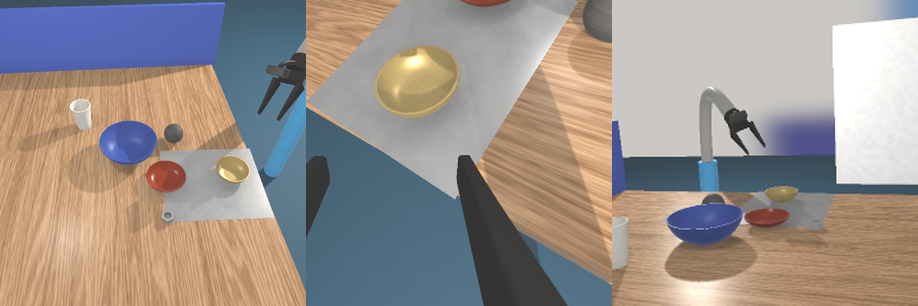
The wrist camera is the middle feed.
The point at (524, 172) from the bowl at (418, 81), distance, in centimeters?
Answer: 17.0 centimeters
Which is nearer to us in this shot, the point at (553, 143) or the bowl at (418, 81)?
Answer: The point at (553, 143)
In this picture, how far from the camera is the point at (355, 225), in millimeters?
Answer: 934 millimeters
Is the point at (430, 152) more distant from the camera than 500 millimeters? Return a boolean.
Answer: False
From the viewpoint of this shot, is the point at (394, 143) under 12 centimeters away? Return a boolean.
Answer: False
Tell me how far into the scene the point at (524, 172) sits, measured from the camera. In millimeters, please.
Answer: 255 millimeters
